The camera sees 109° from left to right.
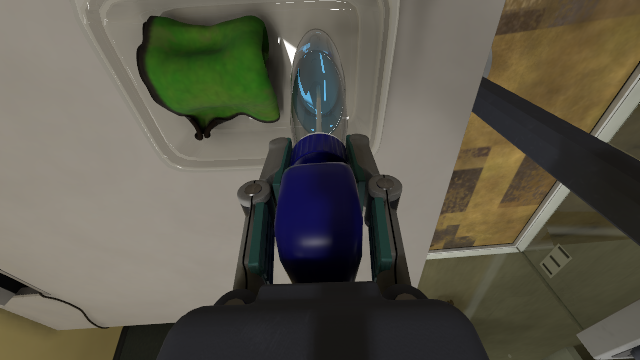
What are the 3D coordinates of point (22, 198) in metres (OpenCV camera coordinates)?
(-0.564, 0.035, 0.434)

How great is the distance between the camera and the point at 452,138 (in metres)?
0.362

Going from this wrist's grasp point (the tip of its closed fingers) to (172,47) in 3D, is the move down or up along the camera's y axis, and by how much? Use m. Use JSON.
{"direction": "up", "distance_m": 0.130}

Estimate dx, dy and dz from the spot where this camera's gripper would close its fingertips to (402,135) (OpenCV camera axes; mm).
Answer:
(129, -61, 221)

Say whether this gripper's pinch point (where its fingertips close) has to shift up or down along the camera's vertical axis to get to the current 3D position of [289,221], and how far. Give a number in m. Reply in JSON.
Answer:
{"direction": "down", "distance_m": 0.023}

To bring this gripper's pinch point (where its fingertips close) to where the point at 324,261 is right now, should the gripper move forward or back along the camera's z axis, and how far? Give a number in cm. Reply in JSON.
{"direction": "back", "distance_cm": 5.5}

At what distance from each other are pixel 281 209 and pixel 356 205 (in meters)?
0.028

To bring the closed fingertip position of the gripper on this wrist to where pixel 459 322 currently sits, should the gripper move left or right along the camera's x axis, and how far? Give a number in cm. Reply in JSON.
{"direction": "right", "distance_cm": 3.0}

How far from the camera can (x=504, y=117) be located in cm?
63.8

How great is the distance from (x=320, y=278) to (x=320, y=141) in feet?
0.230

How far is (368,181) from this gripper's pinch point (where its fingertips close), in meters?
0.035

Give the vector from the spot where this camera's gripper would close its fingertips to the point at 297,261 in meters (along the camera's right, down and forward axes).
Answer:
(-0.008, 0.037, -0.055)

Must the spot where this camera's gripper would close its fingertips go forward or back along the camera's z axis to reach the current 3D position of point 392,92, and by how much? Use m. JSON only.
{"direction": "forward", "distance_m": 0.178}

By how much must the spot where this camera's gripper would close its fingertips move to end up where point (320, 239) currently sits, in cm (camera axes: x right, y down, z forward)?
(0.0, 2.9, -5.6)

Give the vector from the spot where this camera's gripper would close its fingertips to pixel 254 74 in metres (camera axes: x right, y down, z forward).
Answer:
(-0.068, -0.101, 0.101)

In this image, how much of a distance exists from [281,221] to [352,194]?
29mm

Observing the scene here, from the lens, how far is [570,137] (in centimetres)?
49.4

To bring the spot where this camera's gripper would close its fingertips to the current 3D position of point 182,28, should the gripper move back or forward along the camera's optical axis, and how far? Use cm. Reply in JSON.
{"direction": "forward", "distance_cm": 10.4}

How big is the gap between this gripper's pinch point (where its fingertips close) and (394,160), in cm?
28.3

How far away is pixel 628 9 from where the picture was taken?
0.869m
